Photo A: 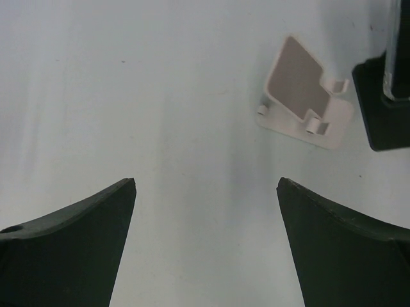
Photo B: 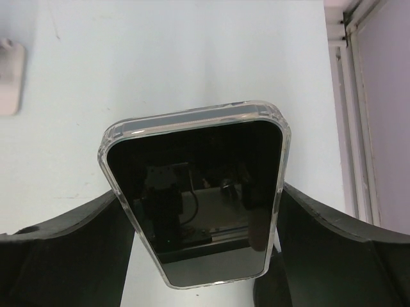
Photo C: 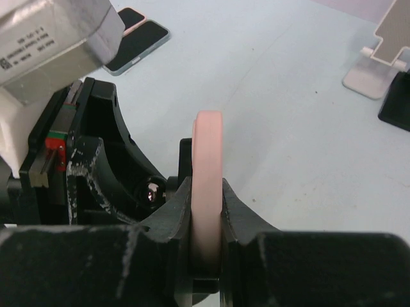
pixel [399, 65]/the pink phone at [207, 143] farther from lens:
Pixel [399, 65].
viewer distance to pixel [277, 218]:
33 cm.
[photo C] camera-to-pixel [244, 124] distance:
40 cm.
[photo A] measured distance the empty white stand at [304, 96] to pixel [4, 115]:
54 cm.
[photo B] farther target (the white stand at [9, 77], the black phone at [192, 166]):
The white stand.
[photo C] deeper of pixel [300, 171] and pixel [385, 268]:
Pixel [300, 171].
